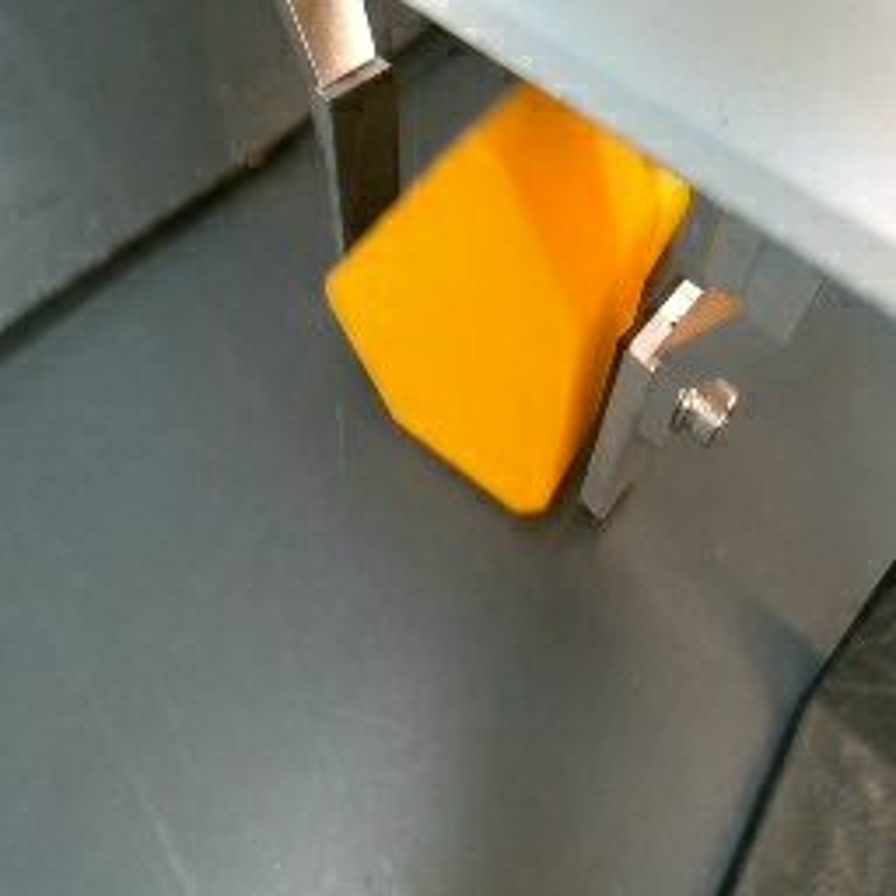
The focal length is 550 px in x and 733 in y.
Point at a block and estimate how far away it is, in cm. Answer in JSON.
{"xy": [491, 299], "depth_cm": 10.2}
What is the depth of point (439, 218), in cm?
10.0
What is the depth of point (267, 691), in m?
0.119
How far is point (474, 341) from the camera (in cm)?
11.1
